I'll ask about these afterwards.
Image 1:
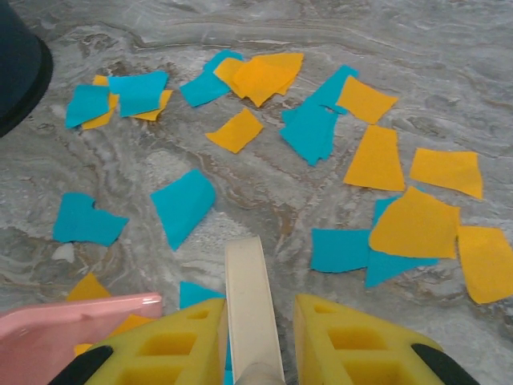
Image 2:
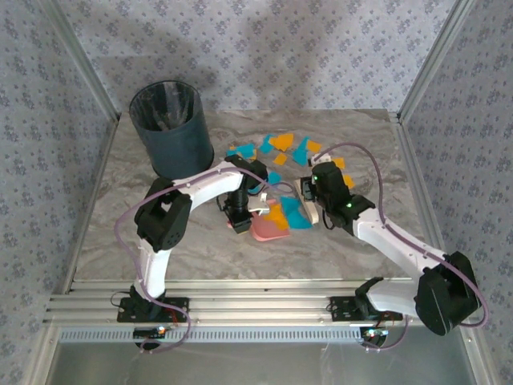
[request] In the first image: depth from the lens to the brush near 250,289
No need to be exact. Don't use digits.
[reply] sixteen centimetres
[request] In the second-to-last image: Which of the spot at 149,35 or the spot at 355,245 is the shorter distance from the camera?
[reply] the spot at 355,245
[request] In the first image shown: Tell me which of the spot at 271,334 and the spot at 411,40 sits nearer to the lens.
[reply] the spot at 271,334
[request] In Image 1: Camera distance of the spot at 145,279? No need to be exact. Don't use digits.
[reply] twenty-six centimetres
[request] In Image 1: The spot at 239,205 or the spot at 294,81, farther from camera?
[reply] the spot at 294,81
